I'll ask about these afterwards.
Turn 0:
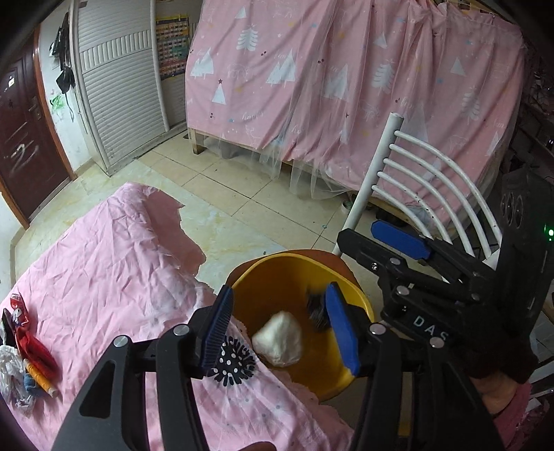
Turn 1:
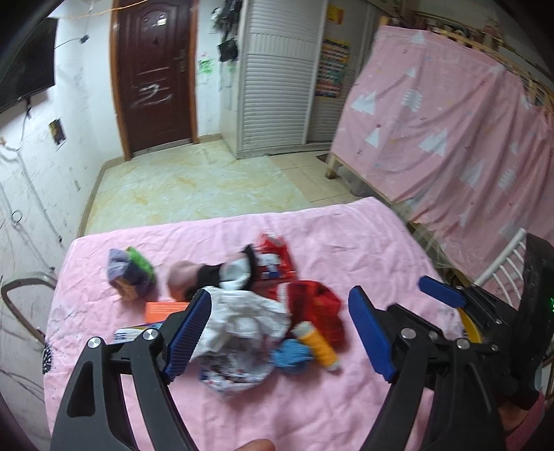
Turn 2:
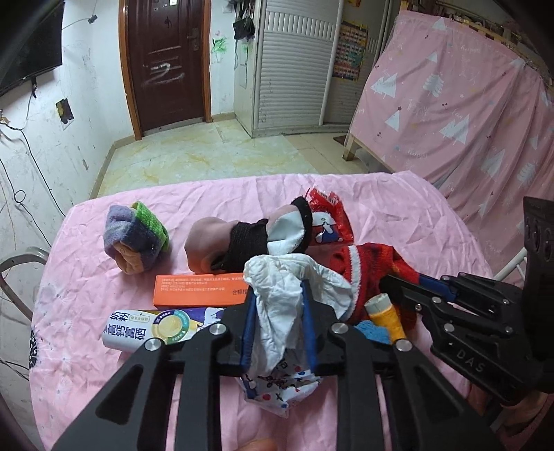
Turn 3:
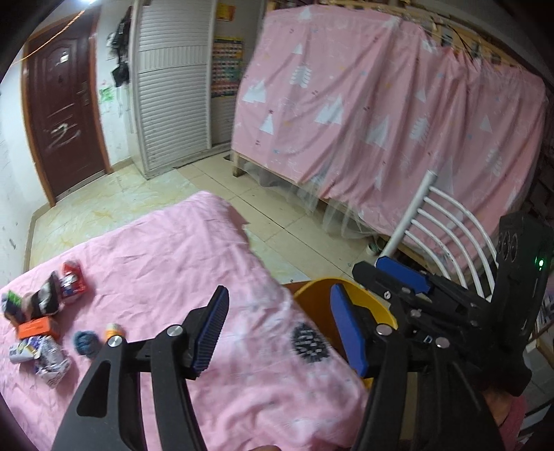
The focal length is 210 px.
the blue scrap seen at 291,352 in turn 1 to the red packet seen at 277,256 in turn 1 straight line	108 mm
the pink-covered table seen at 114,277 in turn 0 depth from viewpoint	177 mm
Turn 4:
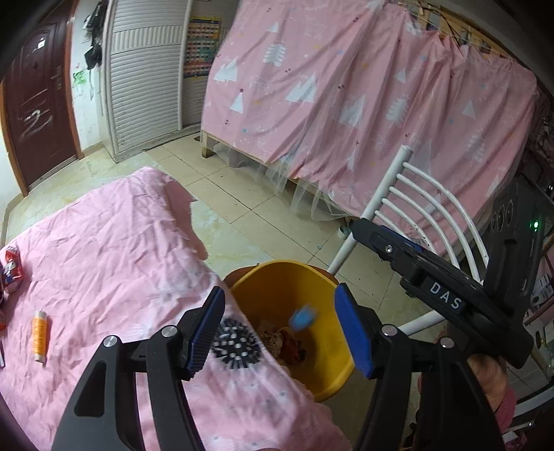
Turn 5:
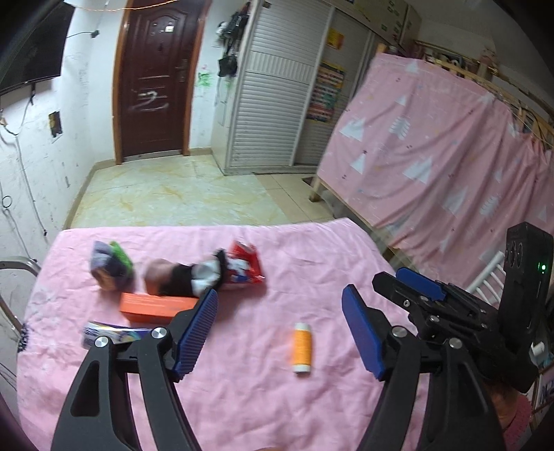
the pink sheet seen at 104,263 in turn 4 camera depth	172 mm
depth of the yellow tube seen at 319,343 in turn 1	174 mm
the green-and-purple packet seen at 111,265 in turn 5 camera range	180 mm
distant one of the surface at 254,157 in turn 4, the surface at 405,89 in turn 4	the surface at 254,157 in turn 4
